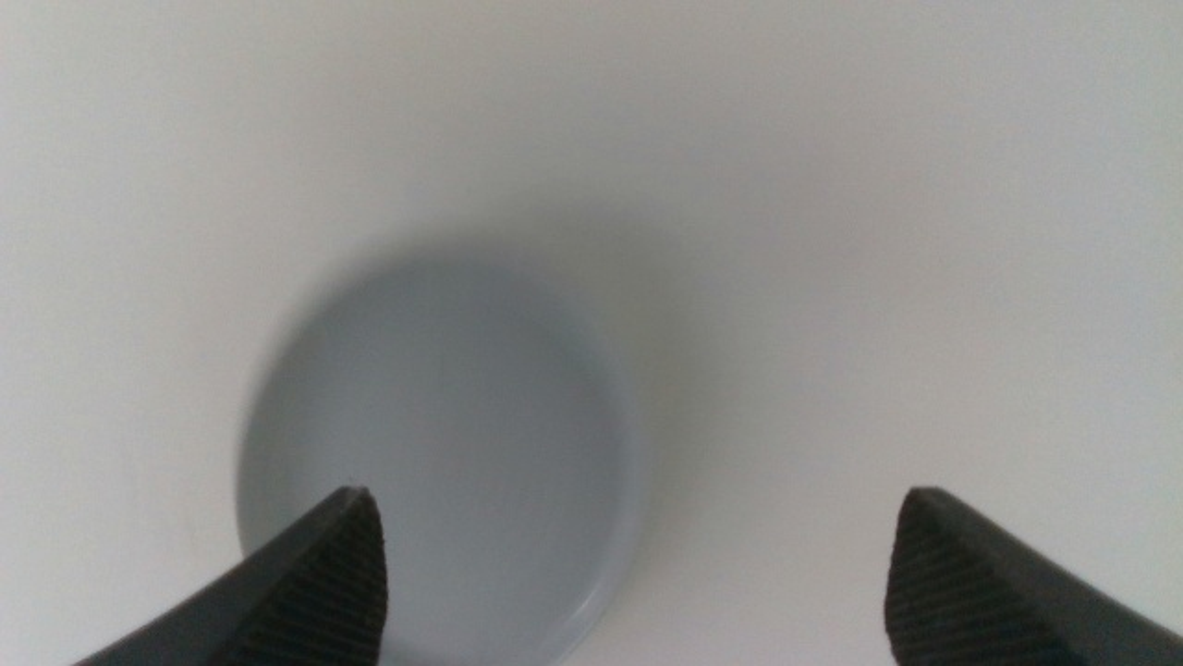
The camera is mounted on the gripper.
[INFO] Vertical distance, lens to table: 38.0 cm
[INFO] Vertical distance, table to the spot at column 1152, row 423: 0.0 cm
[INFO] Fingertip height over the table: 25.9 cm
